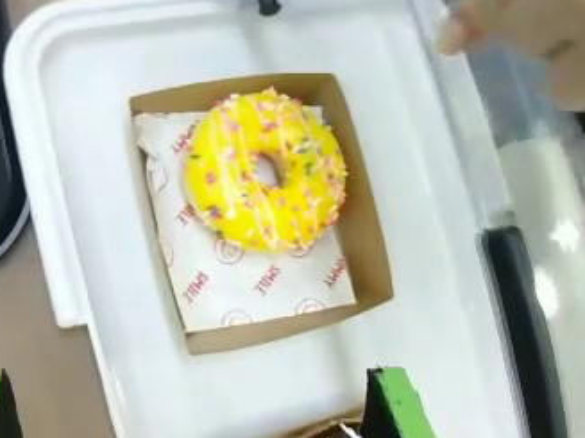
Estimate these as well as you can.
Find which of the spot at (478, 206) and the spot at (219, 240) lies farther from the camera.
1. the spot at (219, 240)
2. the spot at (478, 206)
1
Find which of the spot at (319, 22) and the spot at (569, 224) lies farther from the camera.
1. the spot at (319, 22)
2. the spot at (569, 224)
1
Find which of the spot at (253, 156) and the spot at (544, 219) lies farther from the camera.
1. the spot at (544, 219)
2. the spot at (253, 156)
2
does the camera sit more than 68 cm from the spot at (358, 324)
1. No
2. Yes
1
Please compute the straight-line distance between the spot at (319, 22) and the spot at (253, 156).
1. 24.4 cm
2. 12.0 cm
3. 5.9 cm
2
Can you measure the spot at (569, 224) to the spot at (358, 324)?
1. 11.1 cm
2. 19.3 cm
2
